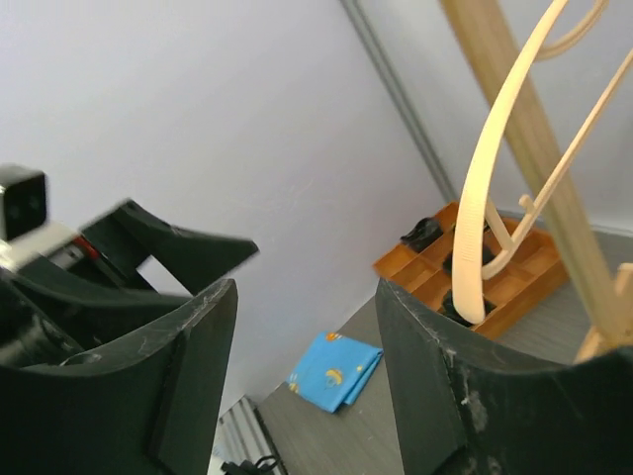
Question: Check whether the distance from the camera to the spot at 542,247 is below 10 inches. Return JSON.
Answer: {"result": false}

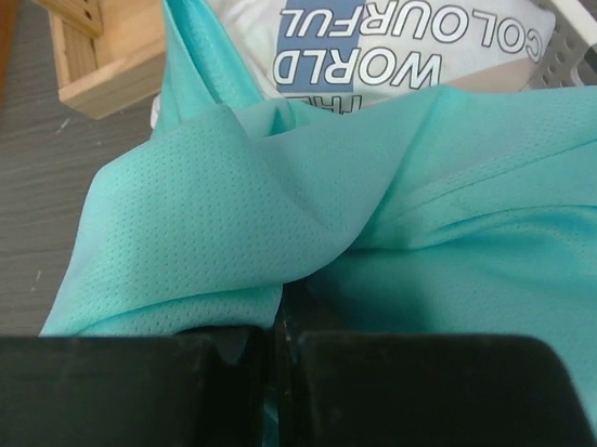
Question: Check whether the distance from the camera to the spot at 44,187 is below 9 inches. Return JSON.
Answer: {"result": false}

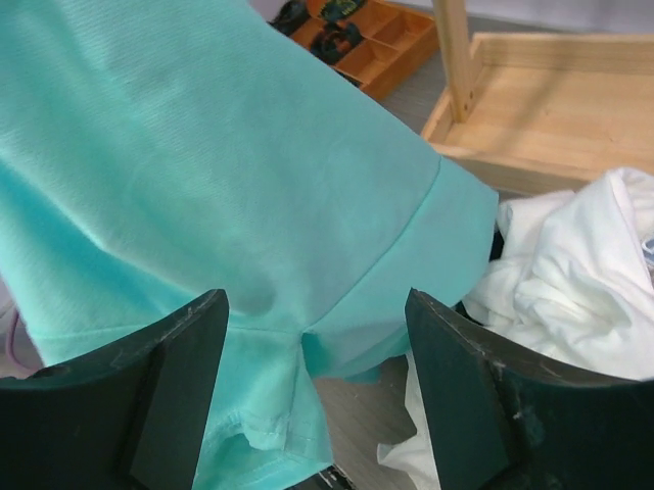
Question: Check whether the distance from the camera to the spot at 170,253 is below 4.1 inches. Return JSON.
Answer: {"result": false}

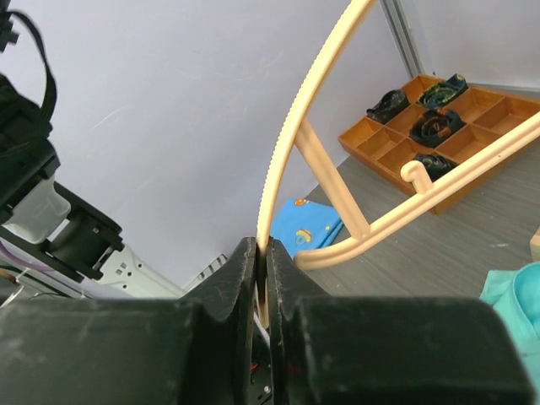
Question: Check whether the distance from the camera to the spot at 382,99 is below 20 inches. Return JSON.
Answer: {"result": false}

